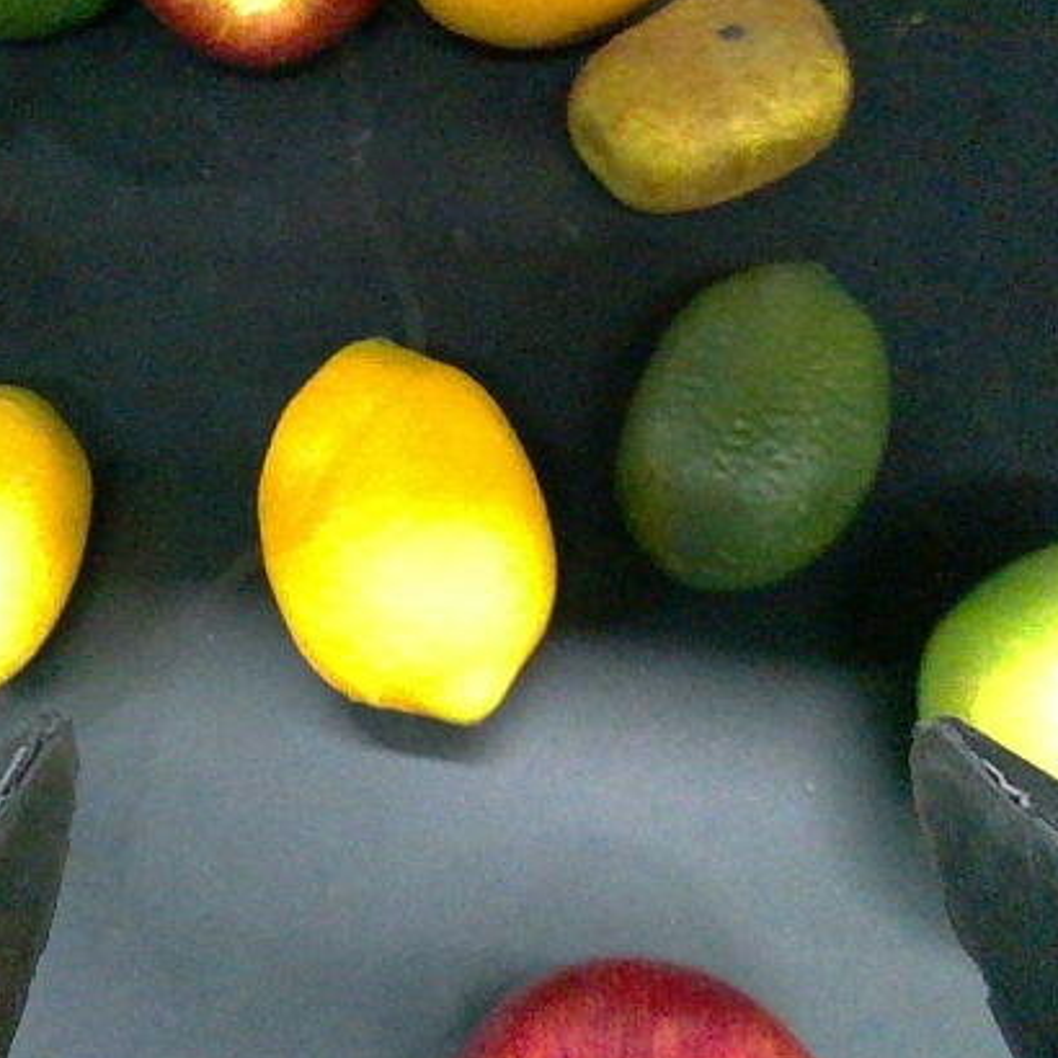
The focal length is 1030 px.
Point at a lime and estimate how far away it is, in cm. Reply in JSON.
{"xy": [757, 421], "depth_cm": 21.5}
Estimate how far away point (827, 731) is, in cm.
23.2
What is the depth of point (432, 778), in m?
0.24
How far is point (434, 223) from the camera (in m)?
0.28
